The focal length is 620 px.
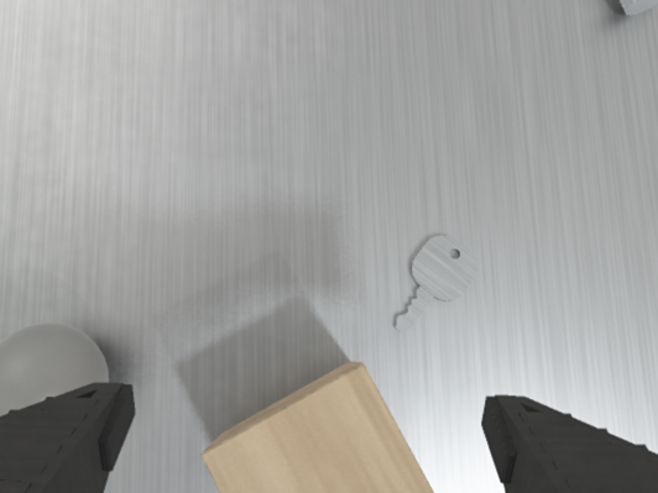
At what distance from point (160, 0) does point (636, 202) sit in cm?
20.7

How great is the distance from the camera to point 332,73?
0.25 meters

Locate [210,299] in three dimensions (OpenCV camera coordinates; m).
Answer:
(-0.044, 0.020, 0.234)

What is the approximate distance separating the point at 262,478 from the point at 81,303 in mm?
103

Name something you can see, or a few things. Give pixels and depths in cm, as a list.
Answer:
- ball [38,367]: 19.0 cm
- key [438,276]: 23.5 cm
- block [324,465]: 17.5 cm

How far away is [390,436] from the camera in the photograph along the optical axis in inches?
6.97

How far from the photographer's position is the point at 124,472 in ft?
0.73

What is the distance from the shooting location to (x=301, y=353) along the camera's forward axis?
231 millimetres

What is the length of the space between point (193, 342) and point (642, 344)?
16.8 centimetres

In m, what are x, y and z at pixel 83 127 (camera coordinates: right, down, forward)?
(-0.097, -0.047, 0.243)

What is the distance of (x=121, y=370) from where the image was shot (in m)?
0.23

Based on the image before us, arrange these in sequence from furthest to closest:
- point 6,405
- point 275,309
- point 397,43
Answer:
point 397,43, point 275,309, point 6,405

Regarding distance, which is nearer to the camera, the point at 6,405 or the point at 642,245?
the point at 6,405

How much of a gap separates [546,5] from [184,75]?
0.15m

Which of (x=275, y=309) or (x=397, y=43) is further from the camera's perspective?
(x=397, y=43)

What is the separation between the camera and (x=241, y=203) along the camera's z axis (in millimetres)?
240

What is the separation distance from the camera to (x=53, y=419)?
0.10m

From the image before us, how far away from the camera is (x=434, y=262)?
0.24 meters
